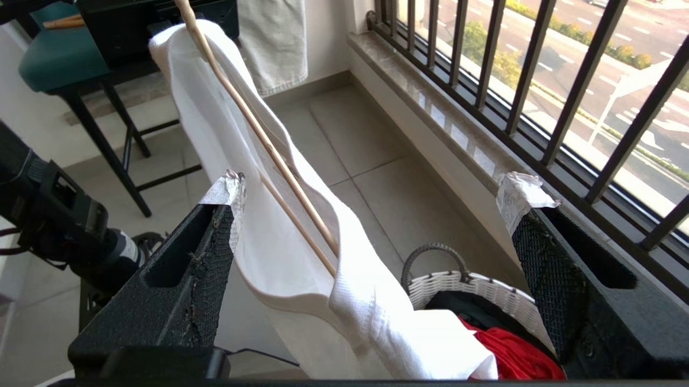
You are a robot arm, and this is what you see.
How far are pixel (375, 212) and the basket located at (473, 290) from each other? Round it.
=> 23in
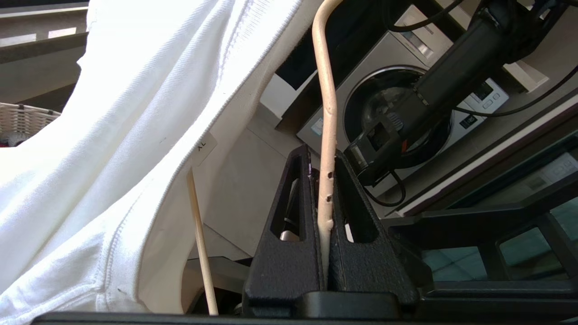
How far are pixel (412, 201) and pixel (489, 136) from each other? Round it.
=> 18in
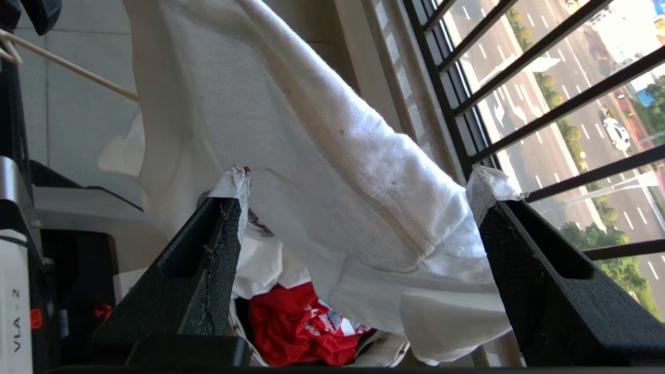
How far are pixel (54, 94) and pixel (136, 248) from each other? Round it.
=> 25in
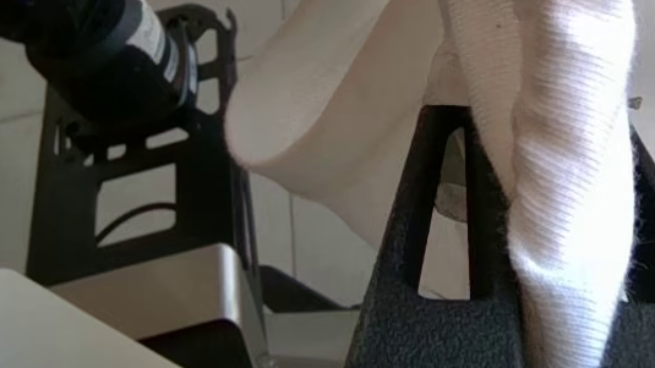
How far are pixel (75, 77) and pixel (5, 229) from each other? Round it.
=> 35in
